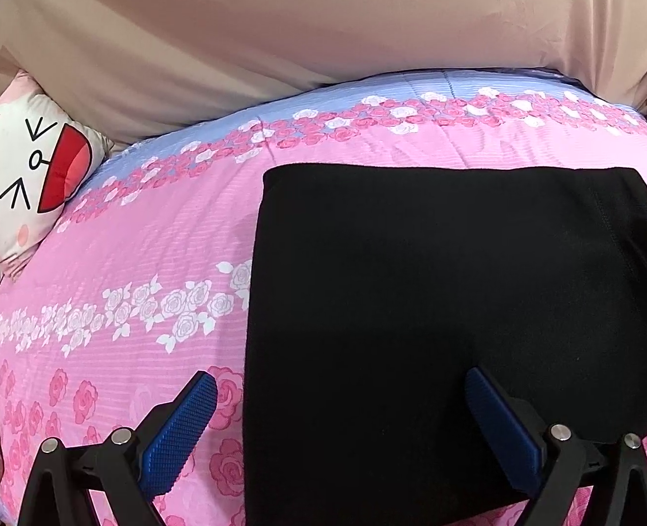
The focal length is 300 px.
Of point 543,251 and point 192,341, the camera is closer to point 543,251.
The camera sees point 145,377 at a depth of 17.8 cm.
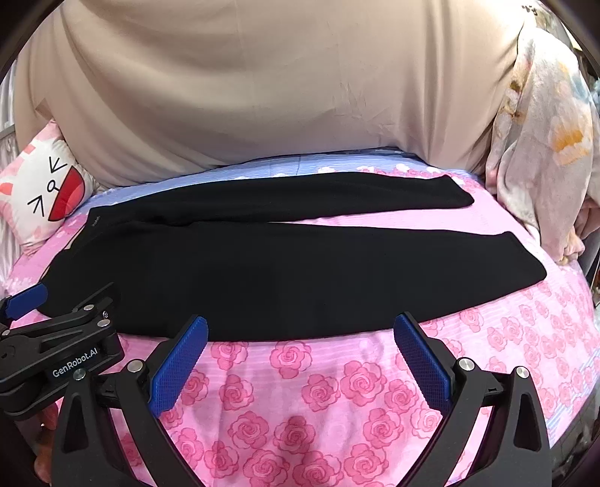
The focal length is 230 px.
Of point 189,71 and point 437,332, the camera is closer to point 437,332.
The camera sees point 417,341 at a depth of 8.5 cm.
